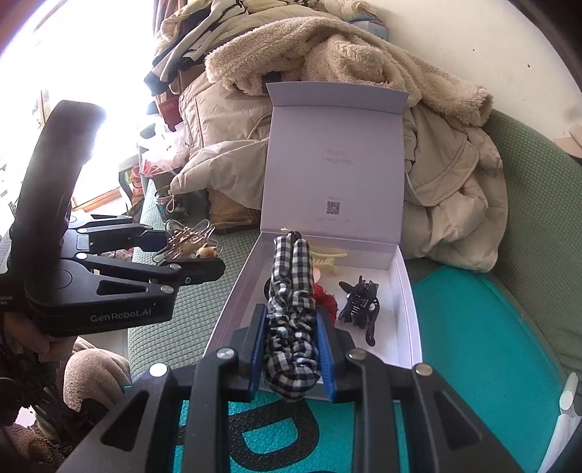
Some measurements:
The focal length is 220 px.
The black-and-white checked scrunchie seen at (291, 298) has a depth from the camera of twelve centimetres.
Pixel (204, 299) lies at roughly thirty-three centimetres from the camera.
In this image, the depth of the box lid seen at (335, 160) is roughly thirty-three centimetres.
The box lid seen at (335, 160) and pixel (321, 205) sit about eight centimetres from each other.
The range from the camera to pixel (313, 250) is thirty-six centimetres.
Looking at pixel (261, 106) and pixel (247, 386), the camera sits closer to pixel (247, 386).
